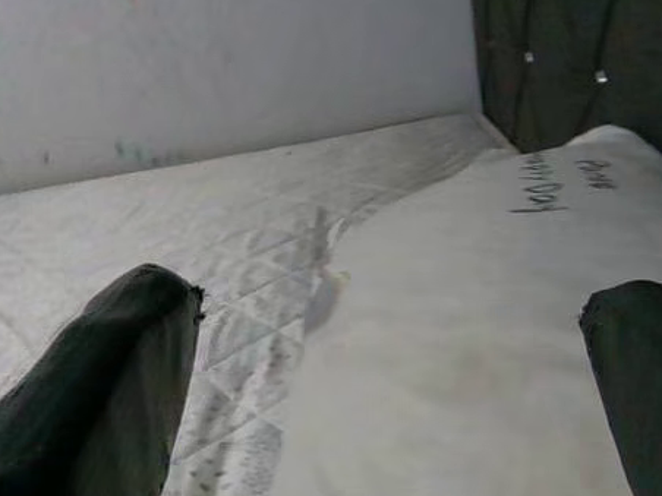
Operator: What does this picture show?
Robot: It shows a white pillow-like item with handwriting on it lying on a pale quilted mattress, seen between two dark gripper fingers.
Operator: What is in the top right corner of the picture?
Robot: It is a dark, tufted panel with small shiny studs, which looks like a headboard.
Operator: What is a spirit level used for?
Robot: It is used to check whether a surface is level or upright.
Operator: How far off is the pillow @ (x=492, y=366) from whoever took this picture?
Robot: 25.9 cm.
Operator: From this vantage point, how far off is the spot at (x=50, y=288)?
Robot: 86.9 cm.
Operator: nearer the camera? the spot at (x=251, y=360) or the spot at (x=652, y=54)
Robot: The spot at (x=652, y=54).
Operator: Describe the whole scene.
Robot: A pale mattress with a diamond-stitched surface and some dark marks sits against a light grey wall. A large white item with dark handwriting on it lies across the right side, near a dark studded panel. Two dark gripper fingers reach in from the lower left and lower right.
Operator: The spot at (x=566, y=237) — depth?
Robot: 33.4 cm.
